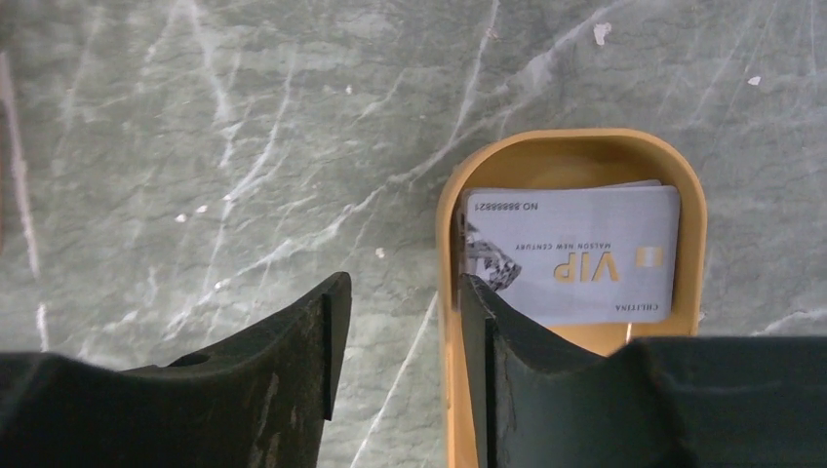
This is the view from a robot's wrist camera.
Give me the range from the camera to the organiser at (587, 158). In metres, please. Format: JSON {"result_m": 0.191}
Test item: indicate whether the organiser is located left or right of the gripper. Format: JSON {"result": "right"}
